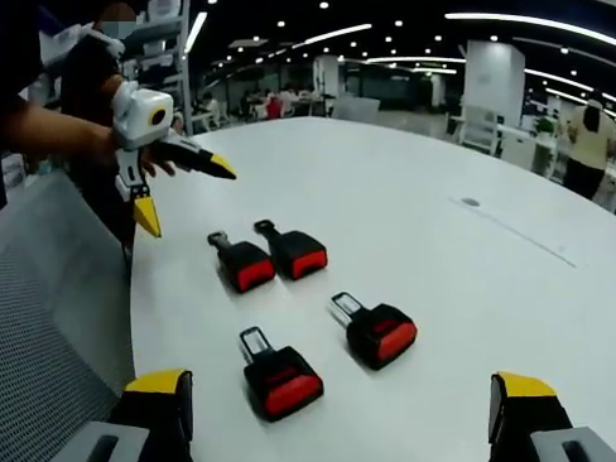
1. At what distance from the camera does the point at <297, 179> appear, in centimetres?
61.6 cm
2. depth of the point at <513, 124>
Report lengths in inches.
152.8 in
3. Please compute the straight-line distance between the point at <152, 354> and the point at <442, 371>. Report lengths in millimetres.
279 mm
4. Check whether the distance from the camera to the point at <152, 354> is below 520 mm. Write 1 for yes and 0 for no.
1
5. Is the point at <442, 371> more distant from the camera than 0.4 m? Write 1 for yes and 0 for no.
0
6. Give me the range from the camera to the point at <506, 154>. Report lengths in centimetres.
243.0 cm
